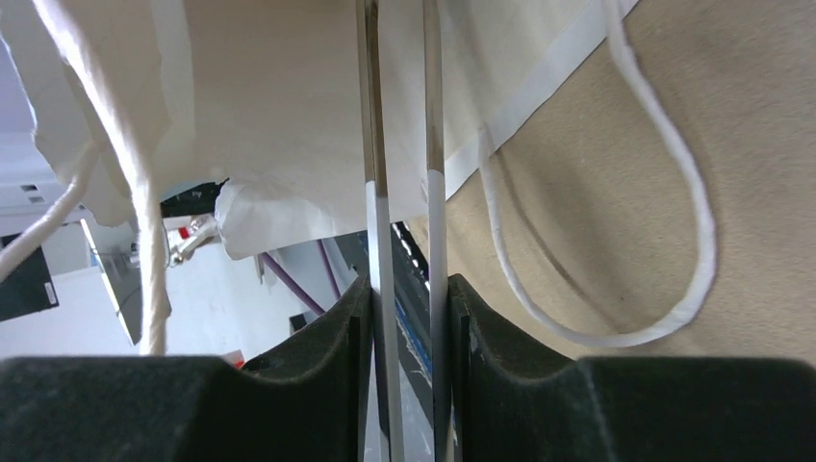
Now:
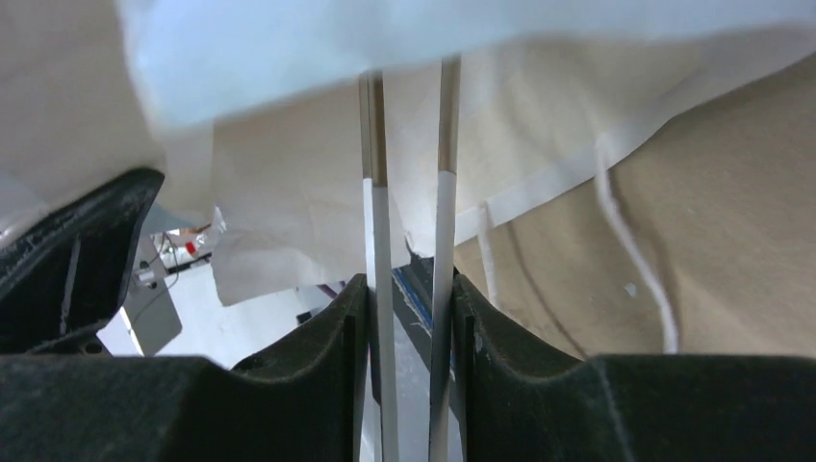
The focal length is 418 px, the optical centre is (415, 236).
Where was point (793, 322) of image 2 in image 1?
out of view
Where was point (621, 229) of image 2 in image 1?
hidden
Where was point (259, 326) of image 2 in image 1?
[249, 307]
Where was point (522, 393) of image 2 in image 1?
on the gripper
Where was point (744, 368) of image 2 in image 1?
on the gripper
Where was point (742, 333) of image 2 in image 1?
out of view
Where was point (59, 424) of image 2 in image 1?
on the gripper
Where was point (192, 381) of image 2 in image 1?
on the gripper
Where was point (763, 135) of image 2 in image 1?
out of view
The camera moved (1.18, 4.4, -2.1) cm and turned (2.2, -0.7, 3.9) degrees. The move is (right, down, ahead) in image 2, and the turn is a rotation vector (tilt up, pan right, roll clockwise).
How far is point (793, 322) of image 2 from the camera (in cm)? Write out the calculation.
Same point in image 1: out of view, so can't triangulate
Depth by eye ≈ 11.3 cm
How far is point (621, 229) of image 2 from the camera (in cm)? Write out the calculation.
Same point in image 1: hidden, so can't triangulate
Depth by eye ≈ 15.2 cm
